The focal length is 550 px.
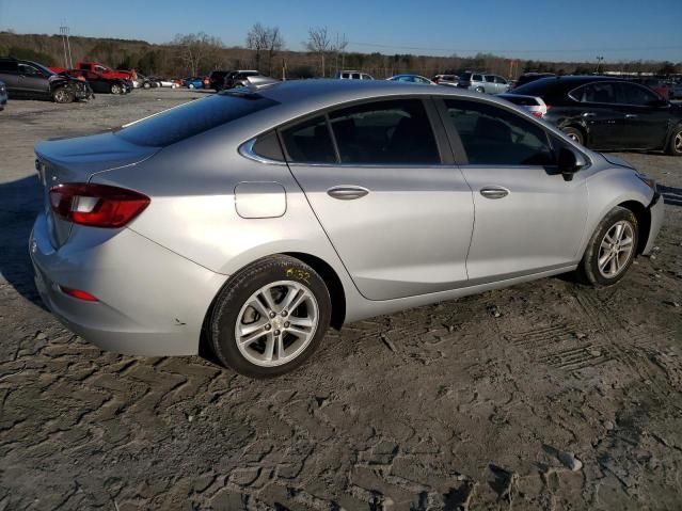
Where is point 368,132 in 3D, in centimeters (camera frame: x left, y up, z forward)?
(-16, 73, 325)

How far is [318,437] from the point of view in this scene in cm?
255

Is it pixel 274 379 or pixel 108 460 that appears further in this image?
pixel 274 379

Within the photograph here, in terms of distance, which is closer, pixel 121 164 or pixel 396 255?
pixel 121 164

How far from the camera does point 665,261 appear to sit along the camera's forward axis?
5.15 metres

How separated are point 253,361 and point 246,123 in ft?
4.13

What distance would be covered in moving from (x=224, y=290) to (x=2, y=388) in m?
1.27

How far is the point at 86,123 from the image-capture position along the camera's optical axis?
48.9 feet

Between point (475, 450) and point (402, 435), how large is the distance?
1.10 feet

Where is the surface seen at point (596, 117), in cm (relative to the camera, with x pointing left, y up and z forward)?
(-503, 271, 1080)

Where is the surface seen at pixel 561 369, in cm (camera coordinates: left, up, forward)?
(-129, -67, 321)

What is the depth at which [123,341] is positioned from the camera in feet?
8.73

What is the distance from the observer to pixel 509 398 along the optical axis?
2902 millimetres

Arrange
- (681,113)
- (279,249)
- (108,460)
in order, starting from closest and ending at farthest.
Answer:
(108,460) < (279,249) < (681,113)

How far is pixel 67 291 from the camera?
2.62m

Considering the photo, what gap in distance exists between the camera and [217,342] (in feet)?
9.15

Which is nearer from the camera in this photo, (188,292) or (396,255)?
(188,292)

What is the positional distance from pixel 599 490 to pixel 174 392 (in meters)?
2.04

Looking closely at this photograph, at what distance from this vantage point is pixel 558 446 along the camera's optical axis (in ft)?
8.32

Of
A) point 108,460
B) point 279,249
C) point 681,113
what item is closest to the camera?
point 108,460

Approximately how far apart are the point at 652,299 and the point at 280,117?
3.25 metres

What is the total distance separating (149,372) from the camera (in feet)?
9.95

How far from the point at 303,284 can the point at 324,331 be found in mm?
353
